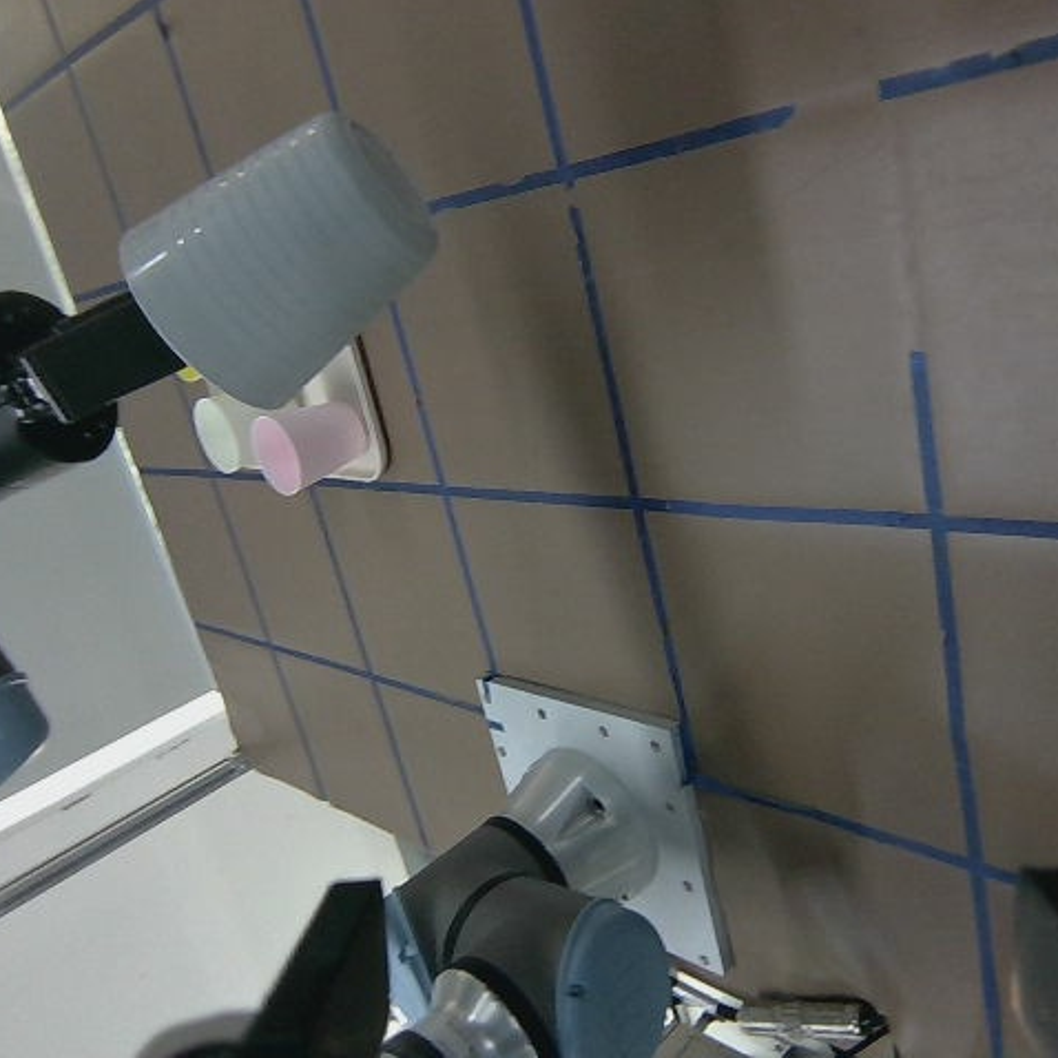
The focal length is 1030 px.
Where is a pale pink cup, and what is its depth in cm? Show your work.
Location: (306, 443)
Endpoints: (259, 464), (360, 414)
Size in the image = √((360 − 259)² + (464 − 414)²) = 113 px
Real size ≈ 10.2 cm
Depth = focal length × real size / size in the image = 1030 × 10.2 / 113 = 93.0 cm
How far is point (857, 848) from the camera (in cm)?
75.6
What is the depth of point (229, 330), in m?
0.367
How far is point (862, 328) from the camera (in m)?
0.587
